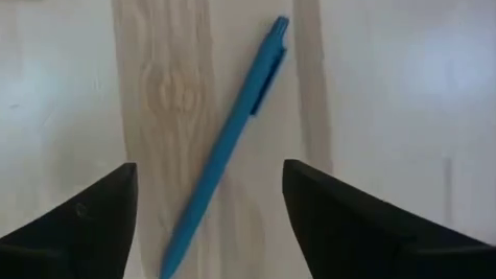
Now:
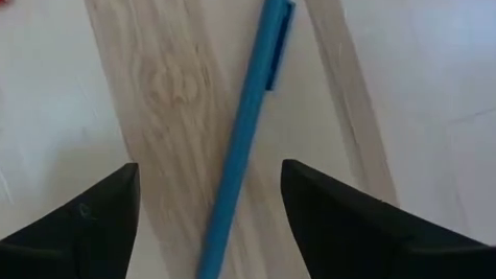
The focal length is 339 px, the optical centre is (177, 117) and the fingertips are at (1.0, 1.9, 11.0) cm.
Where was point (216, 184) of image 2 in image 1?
[195, 183]
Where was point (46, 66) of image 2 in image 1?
[68, 57]
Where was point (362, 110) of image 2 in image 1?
[323, 139]
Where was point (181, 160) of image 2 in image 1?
[169, 158]
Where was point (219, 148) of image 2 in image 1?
[203, 154]
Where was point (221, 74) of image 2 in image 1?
[216, 94]
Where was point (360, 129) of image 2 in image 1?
[319, 156]
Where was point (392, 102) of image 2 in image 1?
[348, 139]
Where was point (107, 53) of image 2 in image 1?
[122, 56]
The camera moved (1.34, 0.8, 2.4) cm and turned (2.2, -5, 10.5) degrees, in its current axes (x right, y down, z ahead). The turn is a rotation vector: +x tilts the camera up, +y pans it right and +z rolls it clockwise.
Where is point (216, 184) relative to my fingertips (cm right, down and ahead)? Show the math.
Match in image 1: (195, 183)
Lens distortion: small
Without the rotation = (195, 183) rotated by (-2.2, 5, -10.5) degrees = (238, 190)
Disparity in x = 238 - 216 = 22 px
Pixels from centre = 238 - 177 = 61 px
Depth = (focal length * move right - pixels from centre * move ahead) / disparity = (339 * 1.34 - 61 * 2.4) / 22 = (454.26 - 146.4) / 22 = 307.86 / 22 = 14.0 cm
Right of the camera = (x - centre x) * depth / focal length = (216 - 177) * 14.0 / 339 = 1.6 cm
Down from the camera = (y - centre y) * depth / focal length = (184 - 117) * 14.0 / 339 = 2.8 cm
From the fingertips = (right, down, depth) - fingertips = (1.6, 2.8, 14.0) - (1.0, 1.9, 11.0) = (0.6, 0.9, 3.0) cm
Between the fingers? no
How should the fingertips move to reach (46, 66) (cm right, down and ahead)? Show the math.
Match in image 1: (68, 57)
Lens distortion: small
Without the rotation = (68, 57) rotated by (-2.2, 5, -10.5) degrees = (93, 89)
Disparity in x = 93 - 46 = 47 px
Pixels from centre = 93 - 177 = -84 px
Depth = (focal length * move right - pixels from centre * move ahead) / disparity = (339 * 1.34 - (-84) * 2.4) / 47 = (454.26 - (-201.6)) / 47 = 655.86 / 47 = 14.0 cm
Right of the camera = (x - centre x) * depth / focal length = (46 - 177) * 14.0 / 339 = -5.4 cm
Down from the camera = (y - centre y) * depth / focal length = (66 - 117) * 14.0 / 339 = -2.1 cm
From the fingertips = (right, down, depth) - fingertips = (-5.4, -2.1, 14.0) - (1.0, 1.9, 11.0) = (-6.4, -4.0, 3.0) cm
Between the fingers? no
